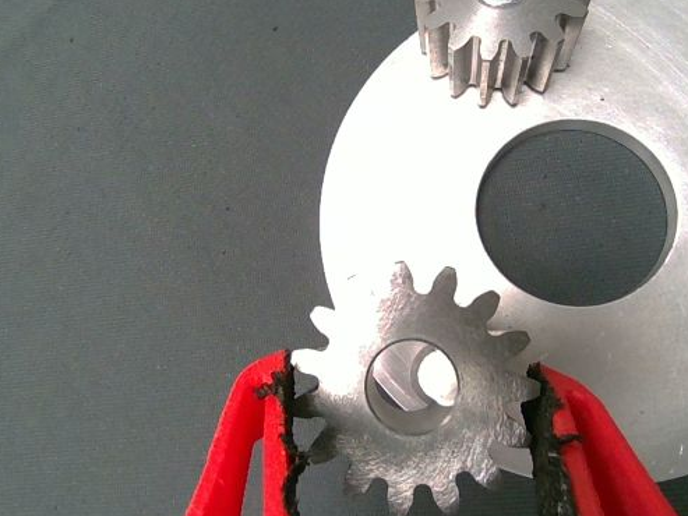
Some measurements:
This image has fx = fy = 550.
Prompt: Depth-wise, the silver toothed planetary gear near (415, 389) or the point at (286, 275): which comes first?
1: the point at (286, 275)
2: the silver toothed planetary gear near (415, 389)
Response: 2

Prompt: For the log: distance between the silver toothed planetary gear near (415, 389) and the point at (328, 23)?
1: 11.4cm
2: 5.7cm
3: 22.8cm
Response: 1

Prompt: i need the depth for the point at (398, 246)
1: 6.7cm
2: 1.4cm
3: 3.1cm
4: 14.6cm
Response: 4

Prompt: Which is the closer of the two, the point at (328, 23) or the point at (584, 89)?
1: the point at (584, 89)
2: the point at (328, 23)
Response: 1

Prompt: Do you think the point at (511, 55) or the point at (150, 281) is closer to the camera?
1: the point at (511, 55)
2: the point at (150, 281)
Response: 1

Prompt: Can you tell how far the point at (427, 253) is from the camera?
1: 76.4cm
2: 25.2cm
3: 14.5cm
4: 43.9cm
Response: 3

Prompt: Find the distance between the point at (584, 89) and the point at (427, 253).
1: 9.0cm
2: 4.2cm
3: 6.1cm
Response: 3

